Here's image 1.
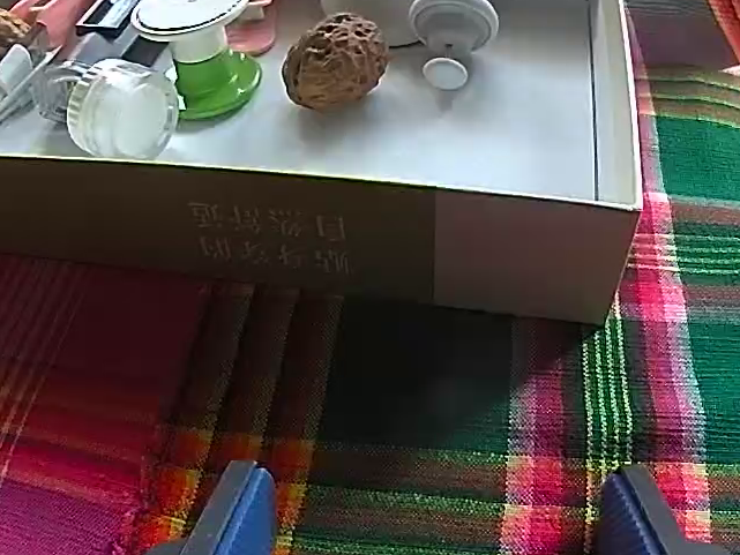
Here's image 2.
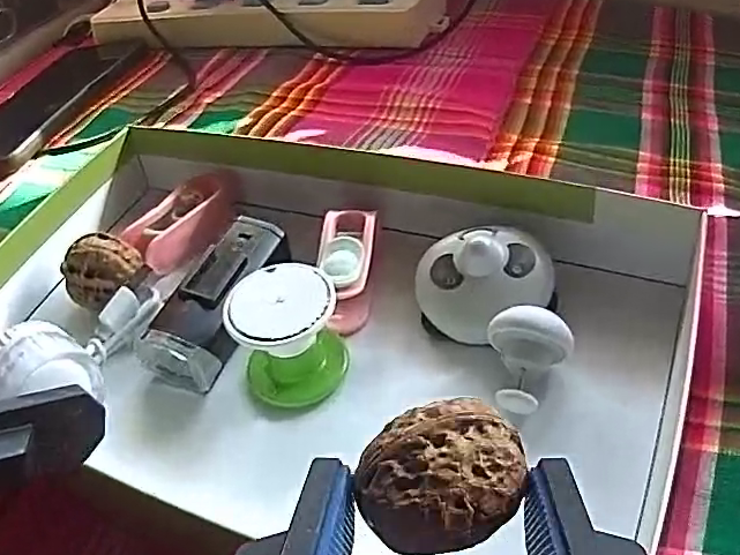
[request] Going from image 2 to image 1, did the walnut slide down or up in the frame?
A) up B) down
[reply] A
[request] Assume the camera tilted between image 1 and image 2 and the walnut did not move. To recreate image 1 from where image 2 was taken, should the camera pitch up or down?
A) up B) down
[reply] B
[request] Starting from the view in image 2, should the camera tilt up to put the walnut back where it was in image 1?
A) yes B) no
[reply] B
